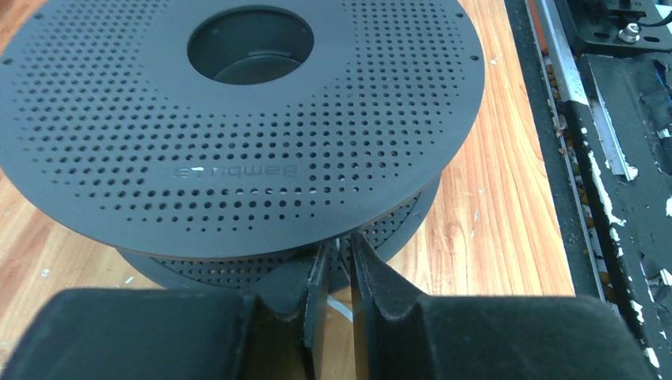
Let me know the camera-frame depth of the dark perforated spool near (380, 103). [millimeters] 129 mm
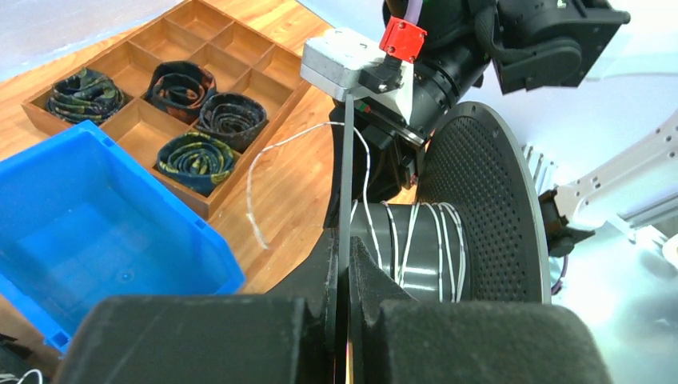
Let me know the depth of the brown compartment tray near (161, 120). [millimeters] 493 mm
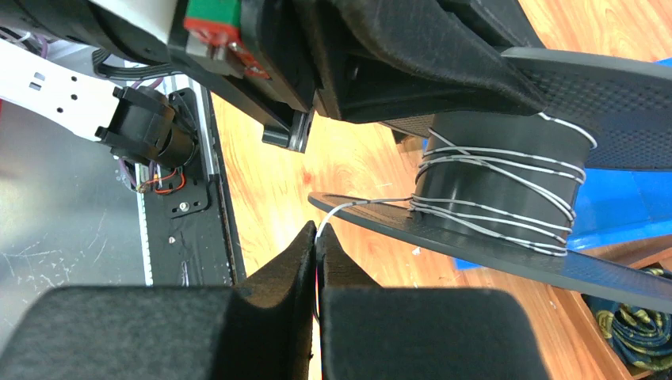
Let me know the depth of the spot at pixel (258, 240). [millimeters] 470 mm
